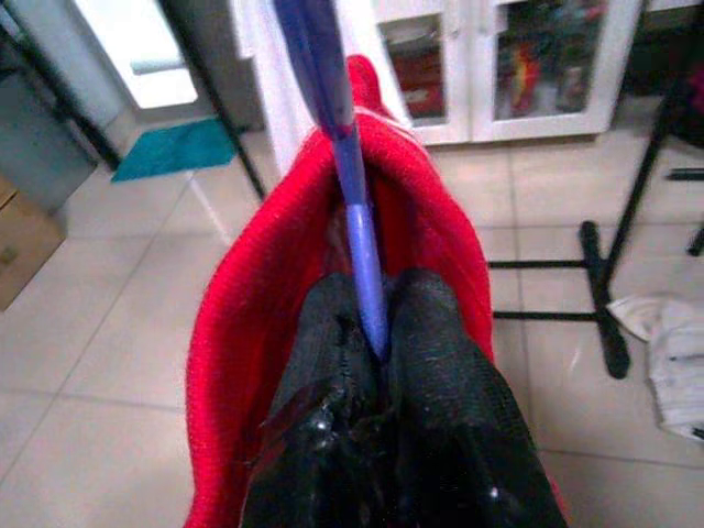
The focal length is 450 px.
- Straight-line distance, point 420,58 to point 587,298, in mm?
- 666 mm
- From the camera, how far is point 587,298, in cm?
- 86.7 cm
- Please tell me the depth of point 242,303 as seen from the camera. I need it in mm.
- 88 mm
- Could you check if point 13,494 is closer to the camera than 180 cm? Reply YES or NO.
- YES
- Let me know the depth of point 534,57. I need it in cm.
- 101.1 cm
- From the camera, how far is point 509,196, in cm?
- 108.6 cm
